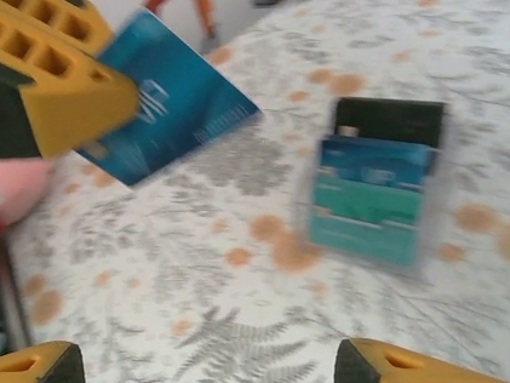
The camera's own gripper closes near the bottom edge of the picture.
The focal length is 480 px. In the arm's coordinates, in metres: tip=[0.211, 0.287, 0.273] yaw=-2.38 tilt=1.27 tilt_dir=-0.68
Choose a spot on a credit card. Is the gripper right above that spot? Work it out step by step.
Credit card: at (170, 107)
Going straight down, the gripper lands: below the picture
Error right in the picture ≈ -0.017 m
Error up in the picture ≈ 0.101 m
Picture right, in the arm's axes = (cos(yaw), sin(yaw)) = (cos(-2.38), sin(-2.38)) = (-0.724, -0.690)
Picture up, in the arm's axes = (-sin(yaw), cos(yaw)) = (0.690, -0.724)
Move = error right × picture right + error up × picture up = -0.017 × (-0.724, -0.690) + 0.101 × (0.690, -0.724) = (0.082, -0.061) m
Target = tip + move = (0.211, 0.287) + (0.082, -0.061) = (0.293, 0.226) m
Distance to move = √(0.082² + (-0.061)²) = 0.102 m
Lined up (within 0.02 m)? 0.102 ≥ 0.02, so no
